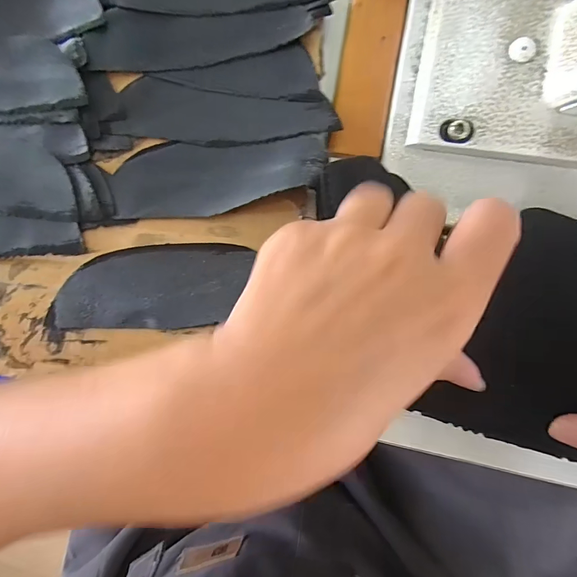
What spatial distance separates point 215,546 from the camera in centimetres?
30.2

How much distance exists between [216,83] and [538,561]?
17.01 inches

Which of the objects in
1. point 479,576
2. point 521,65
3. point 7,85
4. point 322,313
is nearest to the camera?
point 322,313

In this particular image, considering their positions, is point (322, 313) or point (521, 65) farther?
point (521, 65)

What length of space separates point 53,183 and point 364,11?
0.205 meters

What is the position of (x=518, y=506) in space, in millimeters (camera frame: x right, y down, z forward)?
(188, 178, 295)

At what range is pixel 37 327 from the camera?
0.215 m

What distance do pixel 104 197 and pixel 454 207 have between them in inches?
7.79

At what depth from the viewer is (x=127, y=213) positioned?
0.705ft

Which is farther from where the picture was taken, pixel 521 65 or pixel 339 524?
pixel 339 524

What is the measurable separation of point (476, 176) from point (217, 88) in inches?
6.17

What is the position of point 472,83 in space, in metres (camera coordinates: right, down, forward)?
(0.094, -0.105, 0.189)

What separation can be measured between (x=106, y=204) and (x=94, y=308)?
6.1 centimetres

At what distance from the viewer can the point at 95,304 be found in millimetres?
210

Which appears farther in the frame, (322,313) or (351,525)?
(351,525)

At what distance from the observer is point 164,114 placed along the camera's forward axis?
222 mm

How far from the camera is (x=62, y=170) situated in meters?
0.222

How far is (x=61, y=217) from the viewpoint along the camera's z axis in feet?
0.716

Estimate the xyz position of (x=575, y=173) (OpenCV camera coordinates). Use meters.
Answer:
(0.147, -0.059, 0.188)

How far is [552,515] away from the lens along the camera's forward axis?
0.977ft

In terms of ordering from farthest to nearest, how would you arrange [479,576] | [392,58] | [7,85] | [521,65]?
[479,576]
[7,85]
[392,58]
[521,65]

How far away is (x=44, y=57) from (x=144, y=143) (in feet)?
0.264

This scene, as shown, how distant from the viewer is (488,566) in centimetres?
28.8
